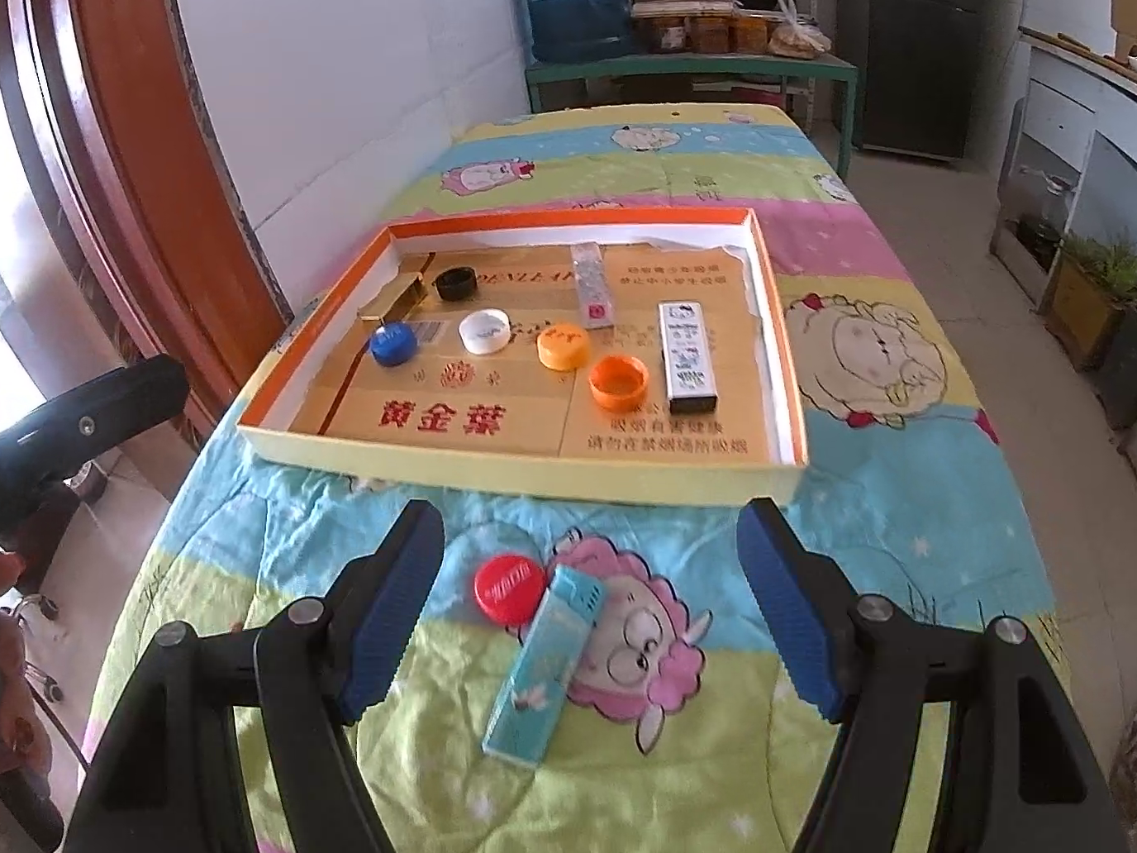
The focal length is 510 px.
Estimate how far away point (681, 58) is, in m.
1.023
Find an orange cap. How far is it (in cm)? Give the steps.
Pixel: (564, 345)
Opposite edges: (537, 347), (588, 347)
Span in pixels = 588 - 537 = 51 px
True span ≈ 2.9 cm
Distance from the camera = focal length · true span / span in pixels = 510 · 2.9 / 51 = 29.0 cm
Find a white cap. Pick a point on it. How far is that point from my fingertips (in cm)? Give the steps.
Where the fingertips would meet: pixel (599, 511), depth ≈ 12.9 cm
White cap: pixel (486, 330), depth ≈ 31.1 cm
Forward = object depth - fingertip depth = 31.1 - 12.9 = 18.2 cm
Right of the fingertips ≈ -6.9 cm
Down from the fingertips ≈ -6.2 cm
Total distance = √(forward² + right² + down²) = √(18.2² + (-6.9)² + (-6.2)²) = 20.4 cm
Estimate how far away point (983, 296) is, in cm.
110.9
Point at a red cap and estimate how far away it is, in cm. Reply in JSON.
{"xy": [509, 583], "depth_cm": 19.0}
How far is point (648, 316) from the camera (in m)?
0.315
